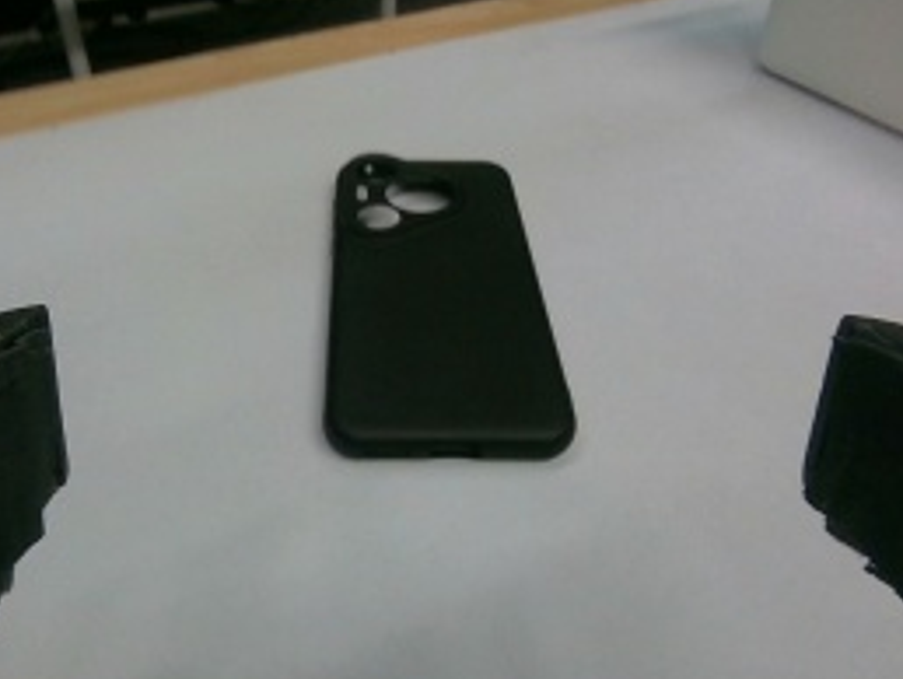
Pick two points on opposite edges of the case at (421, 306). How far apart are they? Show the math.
Real span ≈ 7.7 cm
Edge pixels: (330, 306), (544, 306)
Span in pixels = 544 − 330 = 214 px
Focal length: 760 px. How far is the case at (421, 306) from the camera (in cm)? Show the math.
Depth = focal length × real span / span in pixels = 760 × 7.7 / 214 = 27.3 cm
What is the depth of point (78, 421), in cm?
24.3
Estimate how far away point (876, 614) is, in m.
0.196
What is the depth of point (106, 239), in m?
0.317
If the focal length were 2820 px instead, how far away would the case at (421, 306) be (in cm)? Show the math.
Depth = focal length × real span / span in pixels = 2820 × 7.7 / 214 = 101.5 cm
